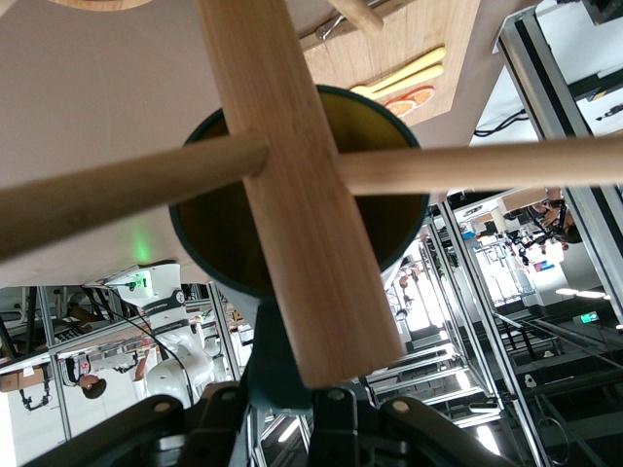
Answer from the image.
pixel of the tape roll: Tape roll not visible
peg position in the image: (128,190)
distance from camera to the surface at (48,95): 37 cm
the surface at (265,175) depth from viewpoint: 9 cm
